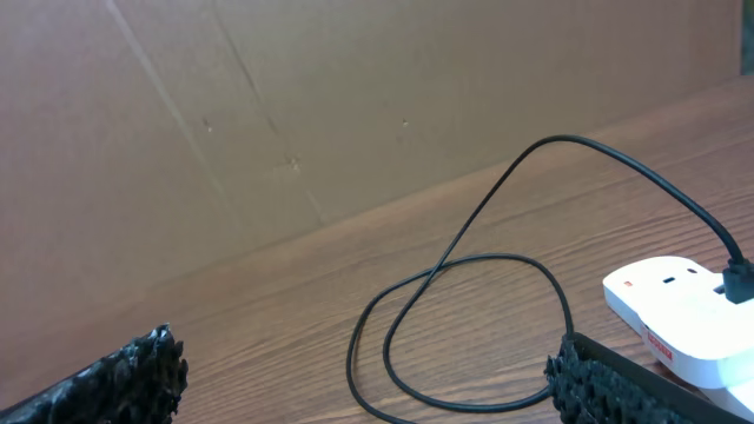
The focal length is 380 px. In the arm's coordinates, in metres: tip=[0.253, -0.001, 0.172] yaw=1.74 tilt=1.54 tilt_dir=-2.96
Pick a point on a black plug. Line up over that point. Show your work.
Black plug: at (739, 271)
Where the gripper would land: below the image
Gap right in the image ≈ 0.160 m
Gap up in the image ≈ 0.095 m
Image right, in the arm's axes = (cos(yaw), sin(yaw)) = (cos(1.74), sin(1.74)) = (-0.168, 0.986)
Image up, in the arm's axes = (-sin(yaw), cos(yaw)) = (-0.986, -0.168)
Move = gap right × image right + gap up × image up = 0.160 × (-0.168, 0.986) + 0.095 × (-0.986, -0.168) = (-0.121, 0.142) m
New position = tip + move = (0.253, -0.001) + (-0.121, 0.142) = (0.132, 0.141) m
Distance to move = √((-0.121)² + 0.142²) = 0.187 m
Lined up before the move (within 0.02 m)? 0.187 ≥ 0.02, so no
